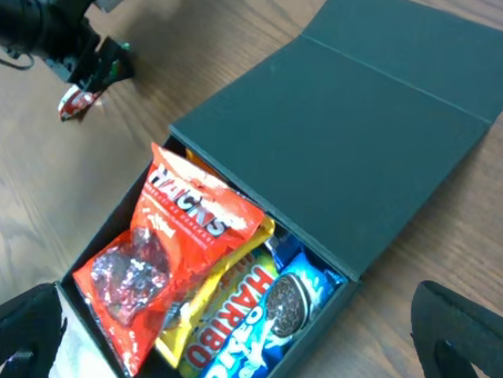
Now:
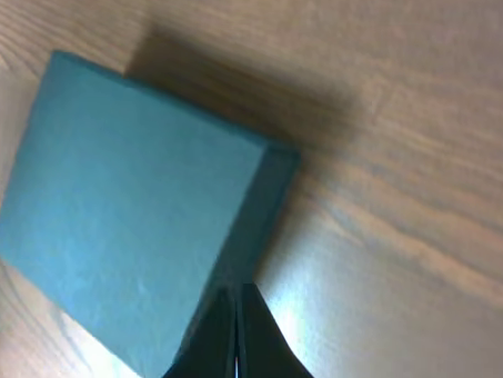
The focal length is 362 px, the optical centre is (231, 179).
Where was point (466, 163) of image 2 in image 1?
out of view
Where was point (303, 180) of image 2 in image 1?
[364, 307]
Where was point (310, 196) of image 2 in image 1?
[368, 324]
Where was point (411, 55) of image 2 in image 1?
[493, 226]
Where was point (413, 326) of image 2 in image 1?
out of view
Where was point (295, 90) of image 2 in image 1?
hidden
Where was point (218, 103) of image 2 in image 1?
hidden
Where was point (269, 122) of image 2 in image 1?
hidden
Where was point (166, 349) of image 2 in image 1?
out of view
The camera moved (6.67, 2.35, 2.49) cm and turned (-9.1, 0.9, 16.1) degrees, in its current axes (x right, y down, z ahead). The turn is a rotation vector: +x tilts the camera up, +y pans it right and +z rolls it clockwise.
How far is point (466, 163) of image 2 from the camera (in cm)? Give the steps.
Same point in image 1: out of view, so can't triangulate
Estimated depth ~ 23.6 cm
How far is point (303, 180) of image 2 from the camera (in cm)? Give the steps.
Same point in image 1: (364, 307)
Lens distortion: small
Corrected for the turn = (364, 307) rotated by (9.1, -0.9, -16.1) degrees = (375, 207)
Parallax in x = 375 - 303 = 72 px
Pixels from centre = 375 - 231 = 144 px
Depth = (focal length * move right - pixels from centre * move ahead) / parallax = (362 * 6.67 - 144 * 2.49) / 72 = (2414.54 - 358.56) / 72 = 2055.98 / 72 = 28.6 cm
